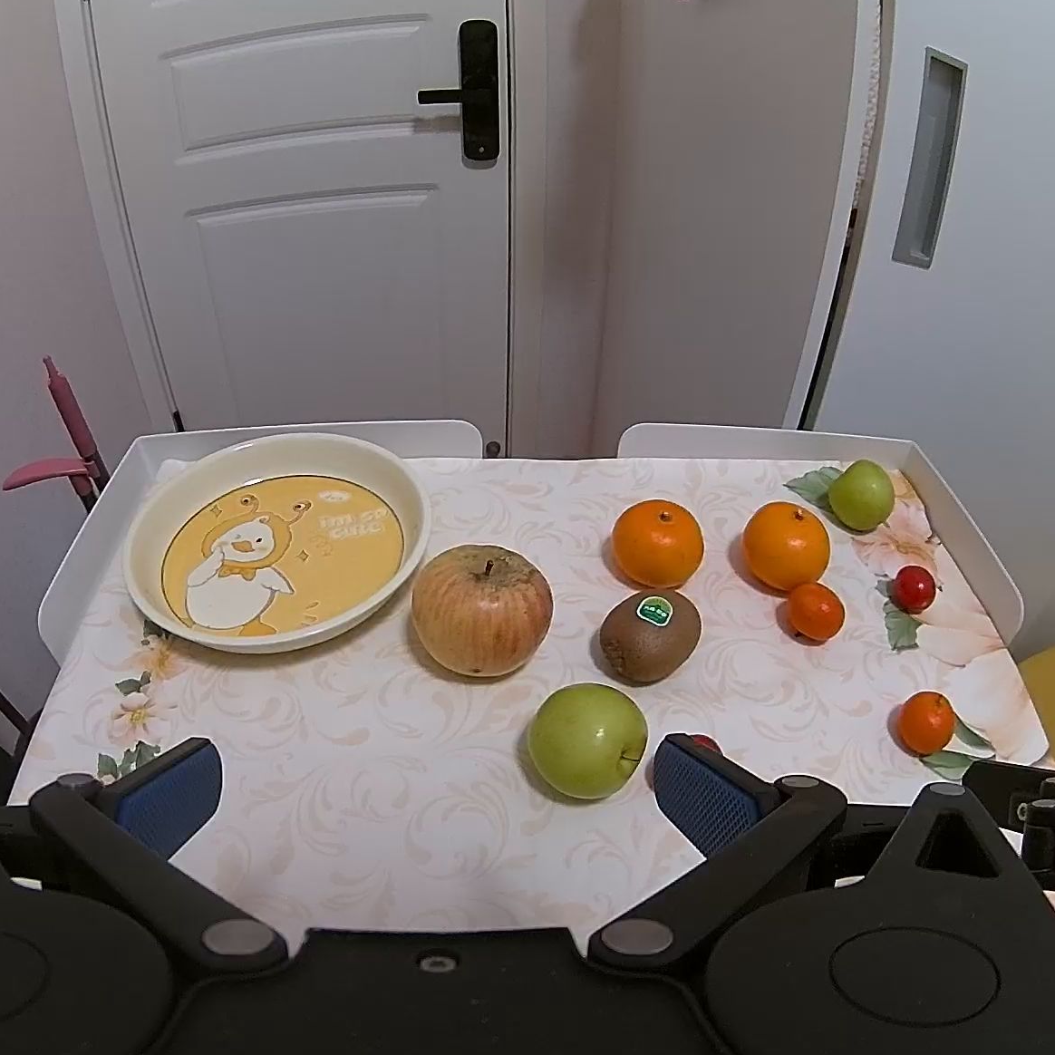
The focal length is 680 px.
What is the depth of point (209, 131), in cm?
98.9
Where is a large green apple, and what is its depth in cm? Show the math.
Pixel: (585, 736)
Opposite edges: (557, 790), (617, 689)
Size in pixels = sqrt((617 - 557)**2 + (790 - 689)**2) = 117 px
Physical size ~ 5.4 cm
Depth = focal length * physical size / size in pixels = 680 * 5.4 / 117 = 31.4 cm
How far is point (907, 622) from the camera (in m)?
0.38
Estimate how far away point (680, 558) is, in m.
0.39
